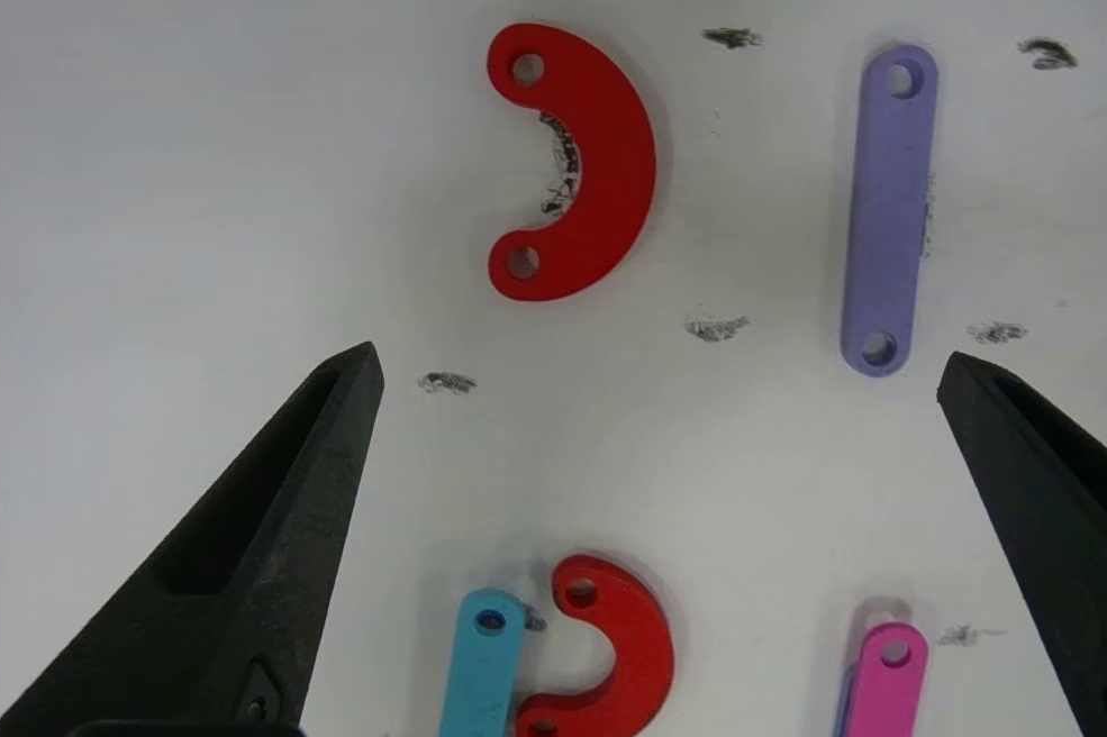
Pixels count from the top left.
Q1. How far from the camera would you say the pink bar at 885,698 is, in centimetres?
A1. approx. 22.2 cm

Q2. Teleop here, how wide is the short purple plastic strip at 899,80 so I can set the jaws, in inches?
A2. approx. 0.8 in

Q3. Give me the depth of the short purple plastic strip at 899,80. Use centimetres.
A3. approx. 19.5 cm

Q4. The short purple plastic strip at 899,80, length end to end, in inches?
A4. approx. 3.4 in

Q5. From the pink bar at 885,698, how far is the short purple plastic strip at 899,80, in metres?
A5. approx. 0.181 m

